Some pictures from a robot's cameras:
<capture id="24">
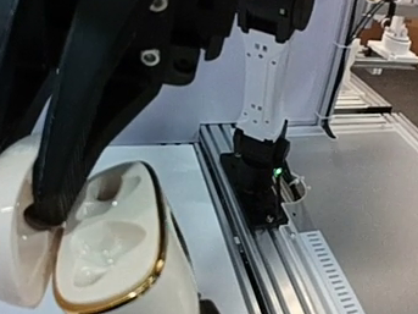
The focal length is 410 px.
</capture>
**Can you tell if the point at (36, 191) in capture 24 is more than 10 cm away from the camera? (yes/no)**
no

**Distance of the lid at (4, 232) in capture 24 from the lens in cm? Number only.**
6.3

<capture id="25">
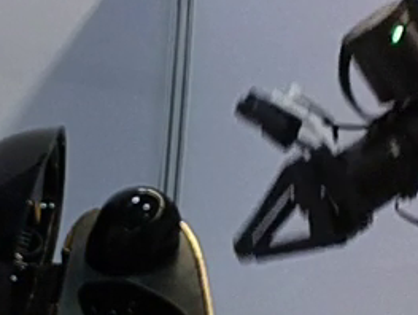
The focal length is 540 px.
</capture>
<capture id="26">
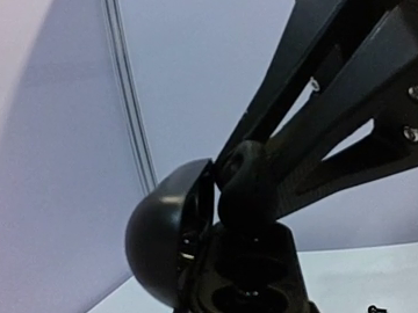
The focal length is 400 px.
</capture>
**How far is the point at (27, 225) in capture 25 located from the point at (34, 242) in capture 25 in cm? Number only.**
0.3

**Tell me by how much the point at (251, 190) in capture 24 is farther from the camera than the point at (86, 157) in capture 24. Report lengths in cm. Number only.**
61.7

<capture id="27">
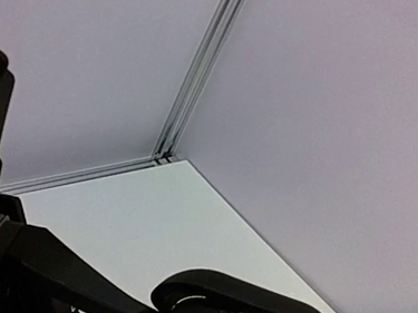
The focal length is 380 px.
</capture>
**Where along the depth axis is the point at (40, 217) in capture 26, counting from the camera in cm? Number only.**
72.4

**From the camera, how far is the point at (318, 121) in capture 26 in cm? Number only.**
10.5

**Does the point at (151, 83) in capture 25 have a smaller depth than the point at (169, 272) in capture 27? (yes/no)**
no

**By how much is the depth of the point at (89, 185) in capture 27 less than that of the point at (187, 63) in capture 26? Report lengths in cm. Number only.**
25.8

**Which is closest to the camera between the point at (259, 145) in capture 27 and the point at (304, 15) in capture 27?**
point at (304, 15) in capture 27

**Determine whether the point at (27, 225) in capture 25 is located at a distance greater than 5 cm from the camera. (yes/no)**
yes

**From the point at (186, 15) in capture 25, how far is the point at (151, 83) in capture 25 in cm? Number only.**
16.4

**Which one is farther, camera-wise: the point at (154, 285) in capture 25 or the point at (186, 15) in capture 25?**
point at (186, 15) in capture 25

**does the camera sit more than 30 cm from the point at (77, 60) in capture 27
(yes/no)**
yes

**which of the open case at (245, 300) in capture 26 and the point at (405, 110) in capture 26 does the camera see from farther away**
point at (405, 110) in capture 26

